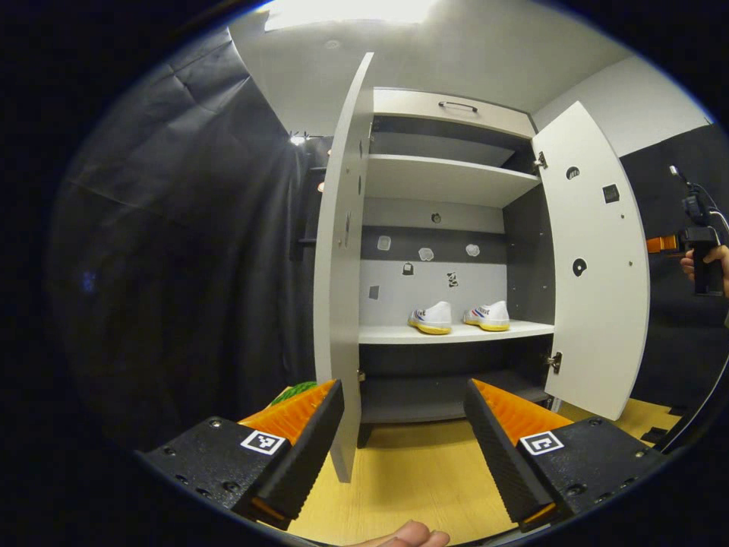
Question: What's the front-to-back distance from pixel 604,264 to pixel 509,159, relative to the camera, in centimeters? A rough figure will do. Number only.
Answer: 35

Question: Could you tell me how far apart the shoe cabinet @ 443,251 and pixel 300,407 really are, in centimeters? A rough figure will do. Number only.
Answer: 72

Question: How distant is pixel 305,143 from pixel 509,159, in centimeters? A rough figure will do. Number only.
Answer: 105

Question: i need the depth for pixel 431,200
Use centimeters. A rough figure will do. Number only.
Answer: 76

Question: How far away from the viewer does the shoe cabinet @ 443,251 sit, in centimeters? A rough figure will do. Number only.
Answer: 75

